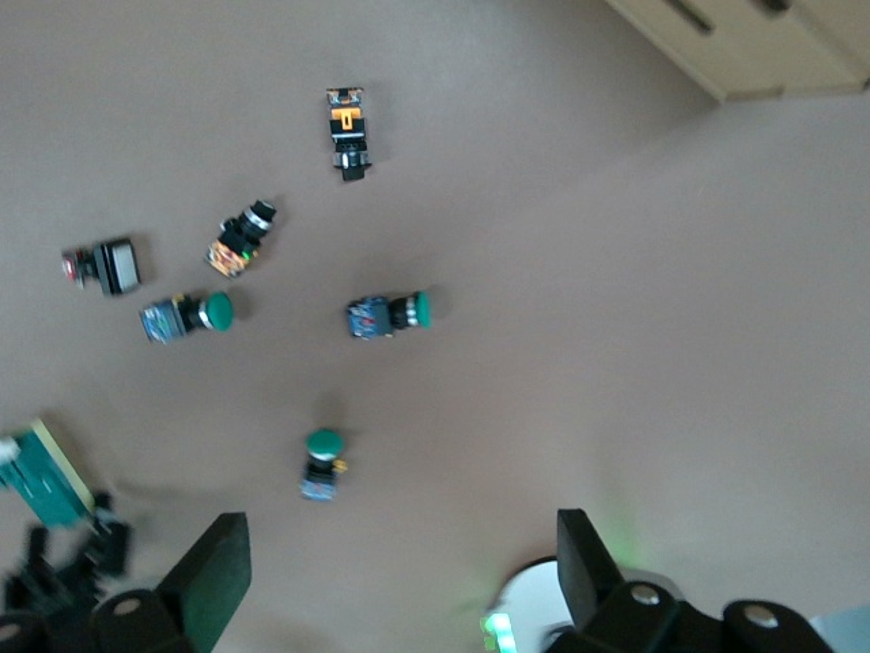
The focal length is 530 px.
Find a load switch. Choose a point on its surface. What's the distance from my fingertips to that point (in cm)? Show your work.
Where the fingertips would meet: pixel (403, 520), depth ≈ 16.4 cm
Load switch: pixel (48, 478), depth ≈ 56.4 cm
Ahead = object depth - fingertip depth = 56.4 - 16.4 = 40.0 cm
Right of the fingertips ≈ -41.2 cm
Down from the fingertips ≈ 10.2 cm
Straight-line distance = √(ahead² + right² + down²) = √(40.0² + (-41.2)² + 10.2²) = 58.3 cm
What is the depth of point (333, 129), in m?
0.448
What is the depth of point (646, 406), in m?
0.601
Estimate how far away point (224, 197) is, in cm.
49.6
